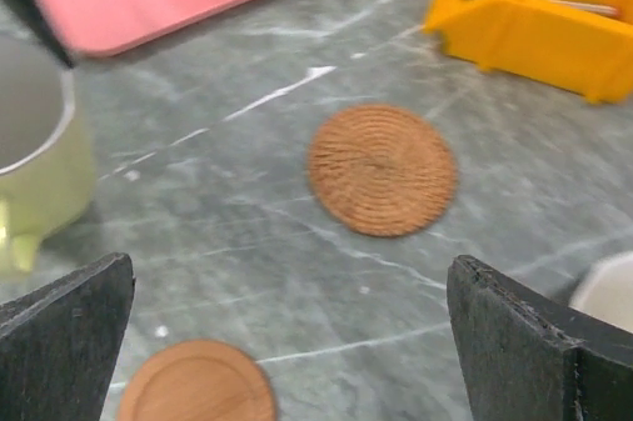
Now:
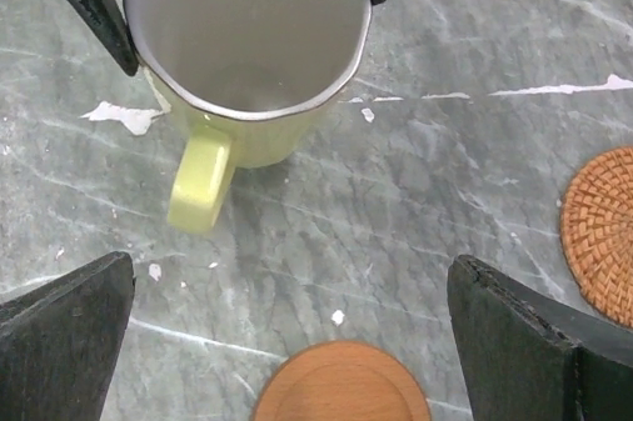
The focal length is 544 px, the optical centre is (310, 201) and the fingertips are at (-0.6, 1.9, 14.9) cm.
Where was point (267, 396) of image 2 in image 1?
[122, 415]
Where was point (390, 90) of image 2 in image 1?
[143, 151]
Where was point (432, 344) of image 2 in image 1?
[245, 318]
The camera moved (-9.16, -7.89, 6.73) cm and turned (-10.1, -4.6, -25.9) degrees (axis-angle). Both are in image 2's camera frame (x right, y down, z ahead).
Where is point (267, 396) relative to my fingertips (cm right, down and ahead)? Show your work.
In image 1: (122, 415)
Lens distortion: small
Corrected for the turn = (122, 415) rotated by (10.1, 4.6, 25.9) degrees = (126, 223)
Parallax in y = 223 - 396 = -173 px
Pixels from centre = 223 - 201 = 22 px
Depth = (focal length * move down - pixels from centre * move ahead) / parallax = (544 * (-7.89) - 22 * 6.73) / (-173) = (-4292.16 - 148.06) / (-173) = -4440.22 / (-173) = 25.7 cm
Right of the camera = (x - centre x) * depth / focal length = (267 - 310) * 25.7 / 544 = -2.0 cm
Down from the camera = (y - centre y) * depth / focal length = (396 - 201) * 25.7 / 544 = 9.2 cm
Offset = (right, down, depth) - fingertips = (-2.0, 9.2, 25.7) - (-0.6, 1.9, 14.9) = (-1.4, 7.3, 10.8) cm
Would closing now pinch that exact spot? no
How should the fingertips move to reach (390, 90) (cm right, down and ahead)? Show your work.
In image 1: (143, 151)
Lens distortion: small
Corrected for the turn = (143, 151) rotated by (10.1, 4.6, 25.9) degrees = (243, -4)
Parallax in x = 243 - 390 = -147 px
Pixels from centre = 243 - 310 = -67 px
Depth = (focal length * move right - pixels from centre * move ahead) / parallax = (544 * (-9.16) - (-67) * 6.73) / (-147) = (-4983.04 - (-450.91)) / (-147) = -4532.13 / (-147) = 30.8 cm
Right of the camera = (x - centre x) * depth / focal length = (390 - 310) * 30.8 / 544 = 4.5 cm
Down from the camera = (y - centre y) * depth / focal length = (90 - 201) * 30.8 / 544 = -6.3 cm
Offset = (right, down, depth) - fingertips = (4.5, -6.3, 30.8) - (-0.6, 1.9, 14.9) = (5.1, -8.2, 15.9) cm
Would closing now pinch that exact spot? no
